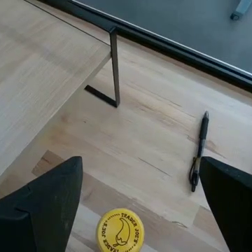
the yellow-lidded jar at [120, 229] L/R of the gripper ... left
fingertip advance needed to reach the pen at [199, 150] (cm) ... 23.7
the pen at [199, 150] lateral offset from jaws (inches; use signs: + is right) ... 4.5
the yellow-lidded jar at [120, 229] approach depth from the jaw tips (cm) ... 8.1
